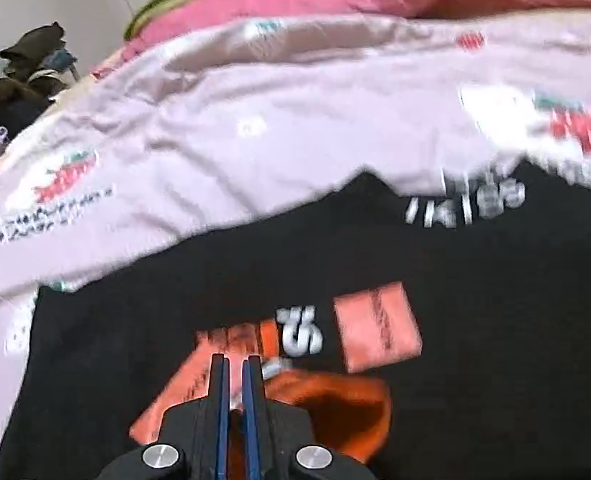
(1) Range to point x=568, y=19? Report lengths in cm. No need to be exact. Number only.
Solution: 62
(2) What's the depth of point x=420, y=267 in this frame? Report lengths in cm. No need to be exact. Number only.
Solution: 27
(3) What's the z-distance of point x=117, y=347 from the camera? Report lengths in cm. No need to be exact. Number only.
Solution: 25
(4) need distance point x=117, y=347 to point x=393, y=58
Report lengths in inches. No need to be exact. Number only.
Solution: 20
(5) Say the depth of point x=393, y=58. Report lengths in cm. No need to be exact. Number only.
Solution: 56
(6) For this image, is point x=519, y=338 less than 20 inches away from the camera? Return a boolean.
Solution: true
